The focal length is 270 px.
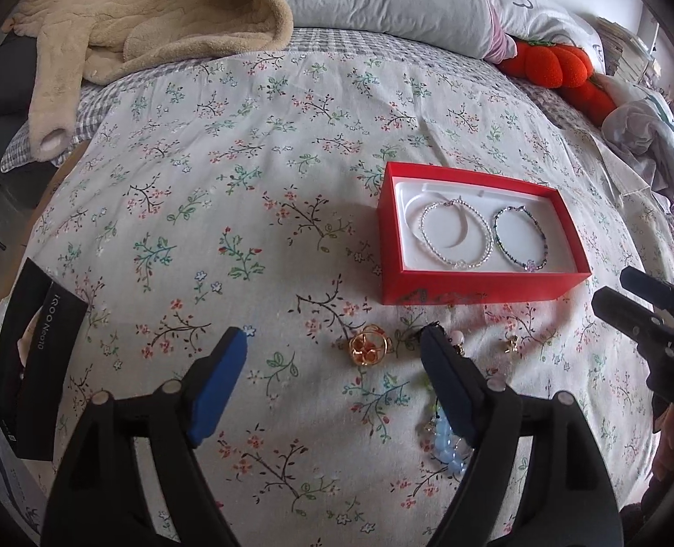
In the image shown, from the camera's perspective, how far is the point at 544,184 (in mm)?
273

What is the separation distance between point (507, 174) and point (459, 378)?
11.63 inches

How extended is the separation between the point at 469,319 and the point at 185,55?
22.65 inches

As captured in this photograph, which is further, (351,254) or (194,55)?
(194,55)

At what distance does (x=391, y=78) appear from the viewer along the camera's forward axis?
0.314 meters

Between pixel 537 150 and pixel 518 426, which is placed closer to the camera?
pixel 518 426

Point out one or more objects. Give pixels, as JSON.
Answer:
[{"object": "gold flower ring", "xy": [369, 347]}, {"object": "light blue bead bracelet", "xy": [448, 447]}]

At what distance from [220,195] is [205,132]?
127 mm

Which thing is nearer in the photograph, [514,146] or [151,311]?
[151,311]

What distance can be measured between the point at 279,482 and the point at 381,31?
79.6cm

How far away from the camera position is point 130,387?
14.1 cm

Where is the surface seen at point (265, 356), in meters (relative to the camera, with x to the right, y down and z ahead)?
(-0.047, 0.055, 0.169)

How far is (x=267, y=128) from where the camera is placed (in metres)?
0.288

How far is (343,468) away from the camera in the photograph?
13.9 cm

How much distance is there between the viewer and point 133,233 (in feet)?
0.645

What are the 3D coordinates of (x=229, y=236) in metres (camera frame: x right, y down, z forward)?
(-0.087, -0.030, 0.207)

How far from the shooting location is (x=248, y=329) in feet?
0.571

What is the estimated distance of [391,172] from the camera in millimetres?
182
